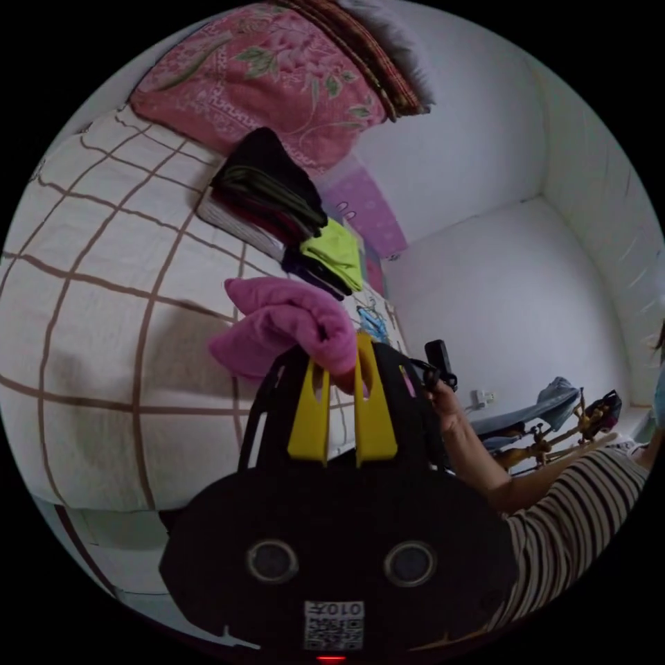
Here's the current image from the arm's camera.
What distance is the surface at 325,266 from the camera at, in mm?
Roughly 711 mm.
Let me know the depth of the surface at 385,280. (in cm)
I'd estimate 210.1 cm.
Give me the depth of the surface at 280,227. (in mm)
It's about 531 mm away.
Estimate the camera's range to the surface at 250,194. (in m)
Its depth is about 0.394 m.
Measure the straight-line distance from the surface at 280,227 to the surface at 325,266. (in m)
Straight line: 0.232 m.
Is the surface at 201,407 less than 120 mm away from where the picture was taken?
No.
